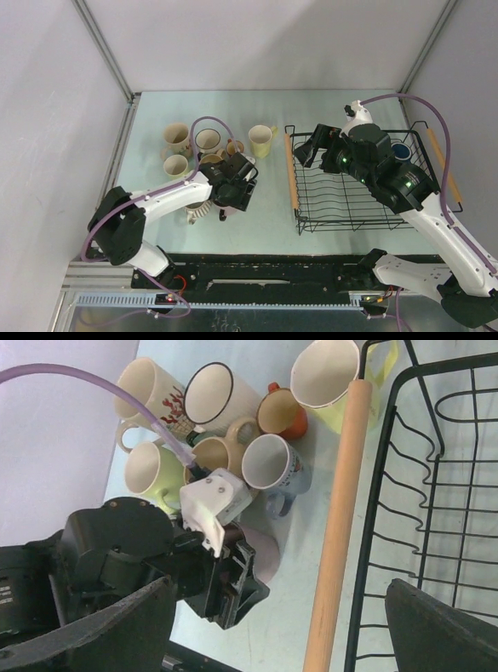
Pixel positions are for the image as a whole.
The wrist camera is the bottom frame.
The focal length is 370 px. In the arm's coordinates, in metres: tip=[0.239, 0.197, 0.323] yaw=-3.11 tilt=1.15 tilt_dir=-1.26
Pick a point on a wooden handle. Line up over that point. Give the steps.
Wooden handle: at (336, 536)
Where the gripper would land: (426, 601)
Error right in the picture ≈ -0.023 m
Error up in the picture ≈ 0.043 m
Picture right, in the arm's axes = (cos(yaw), sin(yaw)) = (cos(-3.11), sin(-3.11)) = (-1.000, -0.032)
Picture up, in the arm's axes = (-sin(yaw), cos(yaw)) = (0.032, -1.000)
Move = error right × picture right + error up × picture up = -0.023 × (-1.000, -0.032) + 0.043 × (0.032, -1.000) = (0.024, -0.042) m
New position = tip + move = (0.239, 0.197) + (0.024, -0.042) = (0.263, 0.155) m
Distance to move = √(0.024² + (-0.042)²) = 0.048 m
Lined up to begin with (within 0.02 m)? 0.048 ≥ 0.02, so no
